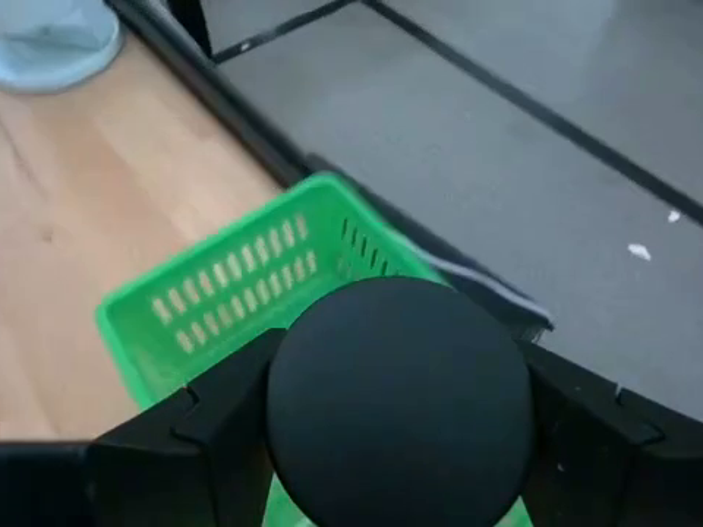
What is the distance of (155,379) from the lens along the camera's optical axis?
0.17 meters

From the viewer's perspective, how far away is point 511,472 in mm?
71

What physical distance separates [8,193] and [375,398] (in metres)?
0.30

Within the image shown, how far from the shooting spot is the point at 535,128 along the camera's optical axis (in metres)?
1.44

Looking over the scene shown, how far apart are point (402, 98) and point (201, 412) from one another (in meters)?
1.57

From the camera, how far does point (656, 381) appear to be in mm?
1020

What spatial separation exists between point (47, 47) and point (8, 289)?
0.602ft

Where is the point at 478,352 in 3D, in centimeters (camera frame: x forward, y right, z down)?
(7.8, 2.1, 1.5)

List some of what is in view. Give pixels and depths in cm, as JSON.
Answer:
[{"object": "short black round cylinder", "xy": [397, 384], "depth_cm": 7.5}]

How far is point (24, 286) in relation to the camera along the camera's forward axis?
0.24 meters

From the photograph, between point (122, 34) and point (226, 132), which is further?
point (122, 34)

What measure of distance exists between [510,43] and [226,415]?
1870 mm

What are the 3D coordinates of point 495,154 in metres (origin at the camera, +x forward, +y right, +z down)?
(1.382, 0.416, -0.316)

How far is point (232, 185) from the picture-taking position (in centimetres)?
27.8

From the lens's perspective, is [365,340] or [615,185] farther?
[615,185]

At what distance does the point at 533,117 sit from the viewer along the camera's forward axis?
1.46 metres

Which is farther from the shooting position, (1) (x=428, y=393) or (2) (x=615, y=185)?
(2) (x=615, y=185)

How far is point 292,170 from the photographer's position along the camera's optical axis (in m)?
0.27
